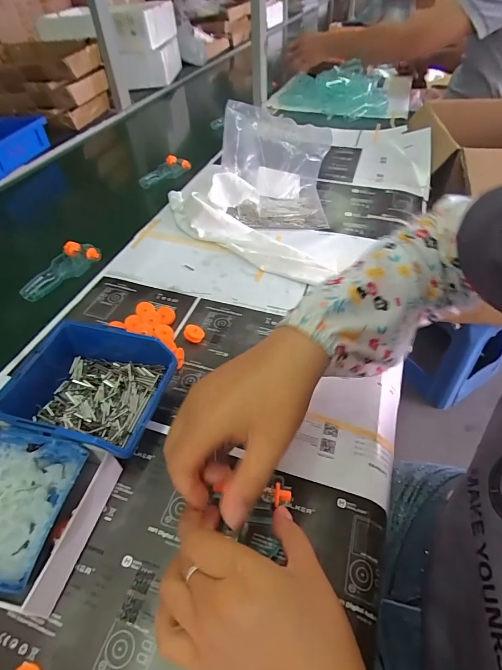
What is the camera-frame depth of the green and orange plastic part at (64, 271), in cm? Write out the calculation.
Edge pixels: (25, 300), (90, 244)
Physical span across the line of sight ≈ 12.4 cm
Span in the image = √((90 − 25)² + (300 − 244)²) = 86 px
Focal length ≈ 360 px
Distance = focal length × physical span / span in the image = 360 × 12.4 / 86 = 51.9 cm
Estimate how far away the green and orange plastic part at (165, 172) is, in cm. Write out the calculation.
Edge pixels: (142, 187), (184, 158)
Physical span across the line of sight ≈ 10.7 cm
Span in the image = √((184 − 142)² + (187 − 158)²) = 51 px
Distance = focal length × physical span / span in the image = 360 × 10.7 / 51 = 75.5 cm
